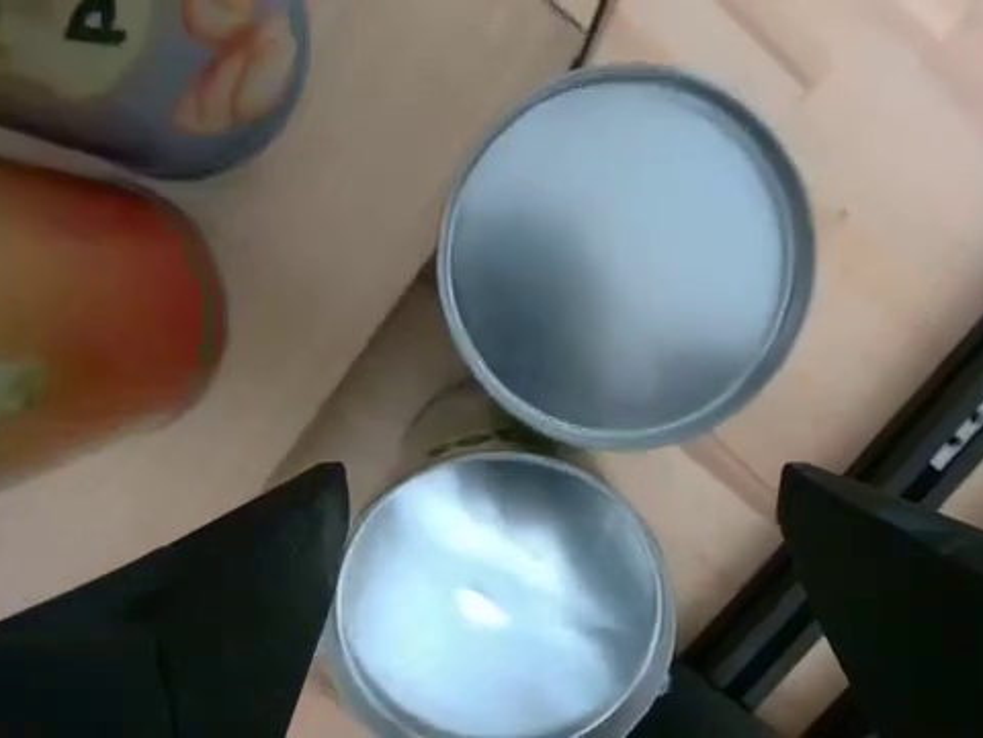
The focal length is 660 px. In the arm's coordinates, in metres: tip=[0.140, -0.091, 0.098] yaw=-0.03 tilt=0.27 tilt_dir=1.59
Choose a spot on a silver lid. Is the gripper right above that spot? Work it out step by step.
Silver lid: pixel (627, 244)
Where the gripper would land: (570, 467)
Error right in the picture ~ 0.010 m
Error up in the picture ~ 0.040 m
Picture right, in the arm's axes = (cos(yaw), sin(yaw)) = (cos(-0.03), sin(-0.03)) = (1.000, -0.030)
Picture up, in the arm's axes = (-sin(yaw), cos(yaw)) = (0.030, 1.000)
Move = error right * picture right + error up * picture up = 0.010 * (1.000, -0.030) + 0.040 * (0.030, 1.000) = (0.011, 0.040) m
New position = tip + move = (0.140, -0.091) + (0.011, 0.040) = (0.151, -0.051) m
Distance to move = sqrt(0.011**2 + 0.040**2) = 0.041 m
Lined up (within 0.02 m)? 0.041 >= 0.02, so no
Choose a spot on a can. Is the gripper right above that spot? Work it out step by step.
Can: pixel (154, 83)
Where the gripper would land: (570, 467)
Error right in the picture ~ -0.072 m
Error up in the picture ~ 0.067 m
Picture right, in the arm's axes = (cos(yaw), sin(yaw)) = (cos(-0.03), sin(-0.03)) = (1.000, -0.030)
Picture up, in the arm's axes = (-sin(yaw), cos(yaw)) = (0.030, 1.000)
Move = error right * picture right + error up * picture up = -0.072 * (1.000, -0.030) + 0.067 * (0.030, 1.000) = (-0.070, 0.069) m
New position = tip + move = (0.140, -0.091) + (-0.070, 0.069) = (0.070, -0.022) m
Distance to move = sqrt((-0.070)**2 + 0.069**2) = 0.098 m
Lined up (within 0.02 m)? 0.098 >= 0.02, so no
